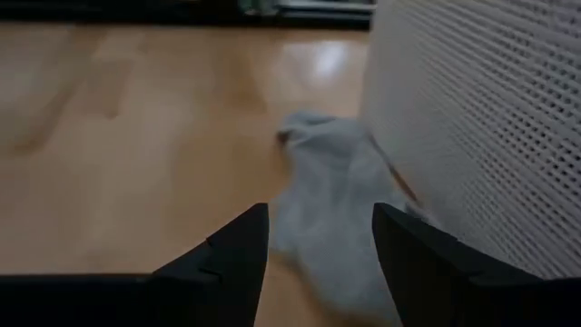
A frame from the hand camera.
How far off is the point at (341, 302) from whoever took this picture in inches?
6.0
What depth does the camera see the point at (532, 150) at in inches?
5.1
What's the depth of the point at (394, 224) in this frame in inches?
3.4
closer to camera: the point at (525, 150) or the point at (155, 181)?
point at (525, 150)
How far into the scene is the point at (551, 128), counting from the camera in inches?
4.8
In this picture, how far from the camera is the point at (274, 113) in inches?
11.3
